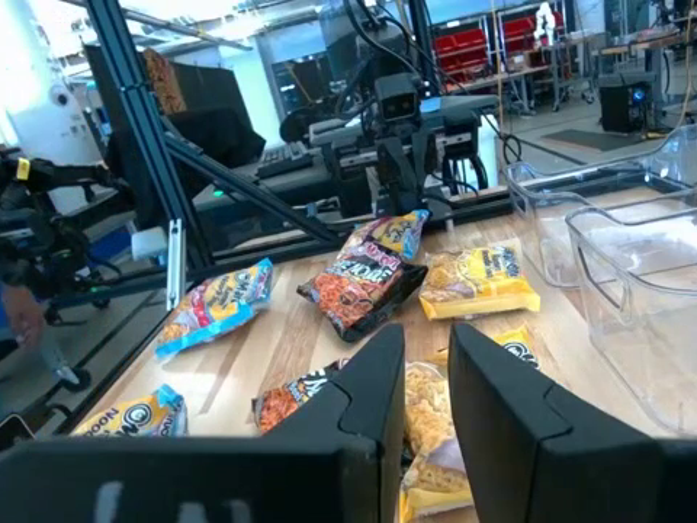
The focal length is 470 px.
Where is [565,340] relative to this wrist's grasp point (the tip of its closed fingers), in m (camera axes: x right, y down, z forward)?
(0.161, 0.047, 0.267)

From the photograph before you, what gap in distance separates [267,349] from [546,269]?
0.31 meters

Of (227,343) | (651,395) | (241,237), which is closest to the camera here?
(651,395)

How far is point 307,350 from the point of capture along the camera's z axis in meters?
0.47

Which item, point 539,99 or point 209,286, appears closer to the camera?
point 209,286

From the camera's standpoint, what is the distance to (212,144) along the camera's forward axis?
1.85 m

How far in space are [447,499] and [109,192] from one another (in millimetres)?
999

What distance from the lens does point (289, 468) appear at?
35 millimetres

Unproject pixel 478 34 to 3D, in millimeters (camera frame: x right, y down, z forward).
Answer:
(1229, -2144, 4307)

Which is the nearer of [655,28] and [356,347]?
[356,347]

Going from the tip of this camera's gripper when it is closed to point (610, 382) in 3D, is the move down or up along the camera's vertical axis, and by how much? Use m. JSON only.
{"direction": "down", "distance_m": 0.068}

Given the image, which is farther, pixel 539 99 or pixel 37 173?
pixel 539 99

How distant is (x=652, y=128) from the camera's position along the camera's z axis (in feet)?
12.92

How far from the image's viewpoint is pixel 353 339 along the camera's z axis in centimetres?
46.5

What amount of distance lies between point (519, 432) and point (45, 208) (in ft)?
2.93

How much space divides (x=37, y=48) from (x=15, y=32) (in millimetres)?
154

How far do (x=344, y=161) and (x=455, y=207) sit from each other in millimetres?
246

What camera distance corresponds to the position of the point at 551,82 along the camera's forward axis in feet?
14.54

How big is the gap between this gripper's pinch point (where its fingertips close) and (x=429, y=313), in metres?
0.35

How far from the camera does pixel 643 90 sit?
388.3 cm

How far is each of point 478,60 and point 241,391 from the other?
464.8cm

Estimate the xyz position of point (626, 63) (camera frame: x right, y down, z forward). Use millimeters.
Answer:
(2562, -1832, 4072)

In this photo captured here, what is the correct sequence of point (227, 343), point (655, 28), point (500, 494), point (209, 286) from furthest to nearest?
point (655, 28)
point (209, 286)
point (227, 343)
point (500, 494)

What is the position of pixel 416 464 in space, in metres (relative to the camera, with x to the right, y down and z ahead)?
(0.040, 0.117, 0.268)

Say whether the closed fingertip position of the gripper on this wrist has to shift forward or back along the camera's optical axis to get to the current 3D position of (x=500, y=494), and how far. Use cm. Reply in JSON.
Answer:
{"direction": "back", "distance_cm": 3.9}

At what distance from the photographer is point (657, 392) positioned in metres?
0.30

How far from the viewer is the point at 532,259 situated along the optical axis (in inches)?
21.05
